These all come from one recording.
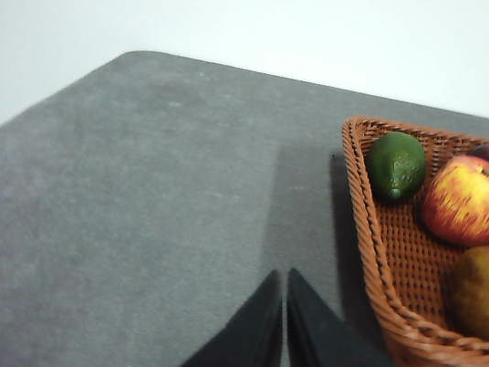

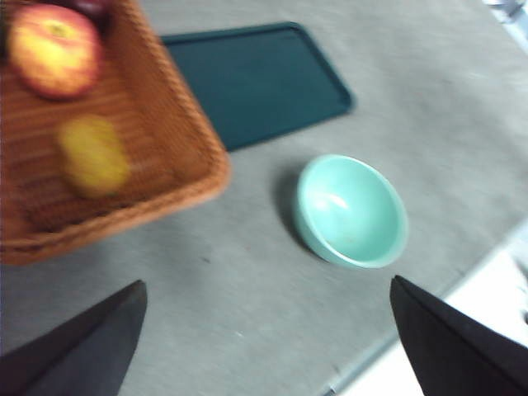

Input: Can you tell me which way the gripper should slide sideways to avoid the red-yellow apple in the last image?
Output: Right.
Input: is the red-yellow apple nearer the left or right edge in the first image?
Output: Right.
